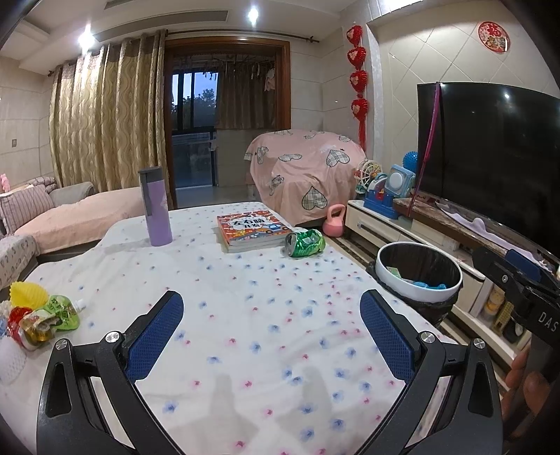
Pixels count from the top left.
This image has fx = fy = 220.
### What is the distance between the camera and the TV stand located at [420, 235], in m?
0.97

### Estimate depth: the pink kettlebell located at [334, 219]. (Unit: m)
1.68

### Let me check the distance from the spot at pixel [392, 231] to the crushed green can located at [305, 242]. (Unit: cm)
93

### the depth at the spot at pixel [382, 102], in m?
1.40

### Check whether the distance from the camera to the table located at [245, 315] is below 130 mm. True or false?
False

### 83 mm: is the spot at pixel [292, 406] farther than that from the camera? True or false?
True

